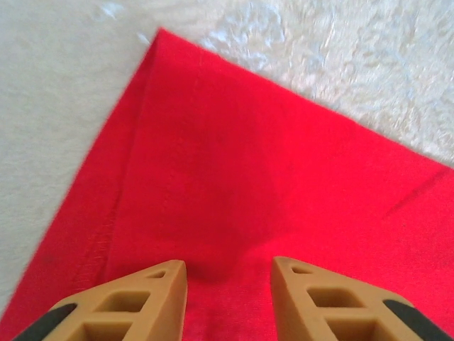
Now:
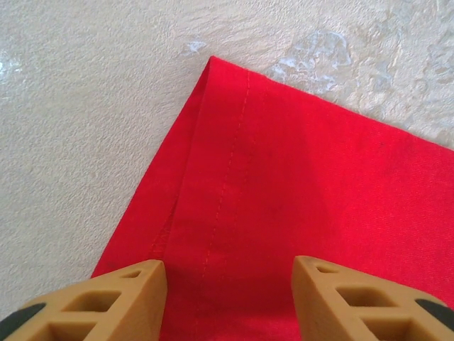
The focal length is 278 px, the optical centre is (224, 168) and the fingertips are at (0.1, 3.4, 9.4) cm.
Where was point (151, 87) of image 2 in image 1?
[56, 57]
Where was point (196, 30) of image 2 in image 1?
out of view
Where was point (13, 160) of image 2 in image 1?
out of view
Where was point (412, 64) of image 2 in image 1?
[343, 46]
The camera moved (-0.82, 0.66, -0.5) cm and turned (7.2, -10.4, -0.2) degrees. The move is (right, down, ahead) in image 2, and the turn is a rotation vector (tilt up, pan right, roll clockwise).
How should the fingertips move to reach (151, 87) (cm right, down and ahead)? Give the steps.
In image 1: (56, 57)
Lens distortion: small
Corrected for the turn = (56, 57) rotated by (-7.2, 10.4, 0.2) degrees = (124, 103)
Shift in x = 124 - 151 = -27 px
Pixels from centre = 124 - 224 = -100 px
Depth = (focal length * move right - pixels from centre * move ahead) / shift = (278 * (-0.82) - (-100) * (-0.5)) / (-27) = (-227.96 - 50) / (-27) = -277.96 / (-27) = 10.3 cm
Right of the camera = (x - centre x) * depth / focal length = (151 - 224) * 10.3 / 278 = -2.7 cm
Down from the camera = (y - centre y) * depth / focal length = (87 - 168) * 10.3 / 278 = -3.0 cm
Offset = (right, down, depth) - fingertips = (-2.7, -3.0, 10.3) - (0.1, 3.4, 9.4) = (-2.8, -6.4, 0.9) cm
Between the fingers? no
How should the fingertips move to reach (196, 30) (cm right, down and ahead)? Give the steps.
In image 1: out of view, so can't triangulate
Depth ~ 10.3 cm
Right of the camera = (x - centre x) * depth / focal length = (196 - 224) * 10.3 / 278 = -1.0 cm
Down from the camera = (y - centre y) * depth / focal length = (30 - 168) * 10.3 / 278 = -5.1 cm
Offset = (right, down, depth) - fingertips = (-1.0, -5.1, 10.3) - (0.1, 3.4, 9.4) = (-1.1, -8.5, 0.9) cm
Between the fingers? no
